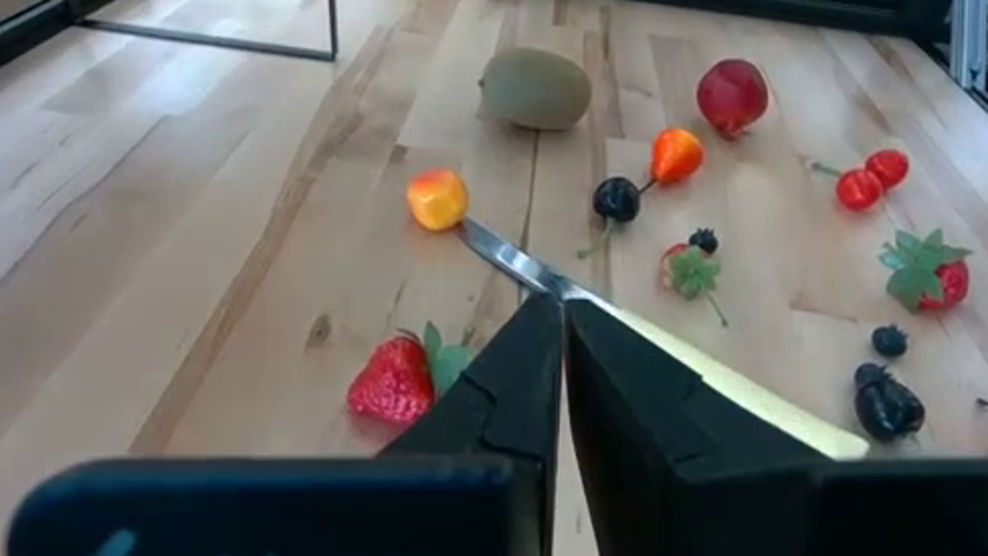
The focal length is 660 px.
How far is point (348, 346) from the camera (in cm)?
27.5
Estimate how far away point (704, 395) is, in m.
0.07
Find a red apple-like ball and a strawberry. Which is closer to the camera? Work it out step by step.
Red apple-like ball: at (732, 83), depth ≈ 43.8 cm
Strawberry: at (930, 269), depth ≈ 32.0 cm
Comparison: 32.0 < 43.8
Answer: strawberry
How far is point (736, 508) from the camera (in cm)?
4.6
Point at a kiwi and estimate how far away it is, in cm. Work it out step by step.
Position in the image: (534, 87)
Edge pixels: (484, 78), (589, 99)
Apparent span = √((589 − 484)² + (99 − 78)²) = 107 px
Physical span ≈ 6.9 cm
Depth = focal length × physical span / apparent span = 660 × 6.9 / 107 = 42.6 cm
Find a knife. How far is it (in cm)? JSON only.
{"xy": [494, 243], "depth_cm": 33.3}
